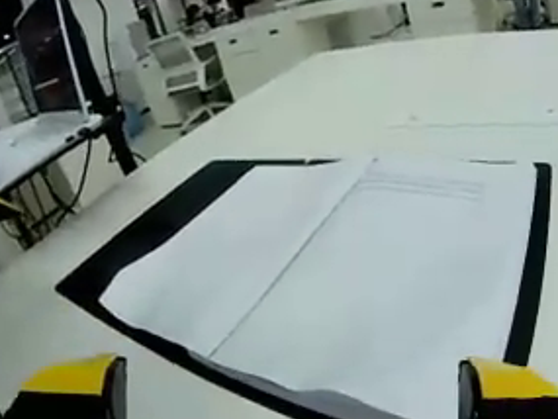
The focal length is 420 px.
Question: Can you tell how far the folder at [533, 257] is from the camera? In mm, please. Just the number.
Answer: 271

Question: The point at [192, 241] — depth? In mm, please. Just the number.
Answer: 446

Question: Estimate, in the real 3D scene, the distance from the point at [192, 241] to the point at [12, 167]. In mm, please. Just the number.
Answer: 382

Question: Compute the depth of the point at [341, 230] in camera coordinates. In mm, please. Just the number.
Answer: 370

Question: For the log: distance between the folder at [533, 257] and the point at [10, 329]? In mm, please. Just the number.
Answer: 536

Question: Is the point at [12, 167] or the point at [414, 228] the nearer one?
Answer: point at [414, 228]

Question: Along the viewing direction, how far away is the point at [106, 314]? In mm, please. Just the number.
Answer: 381

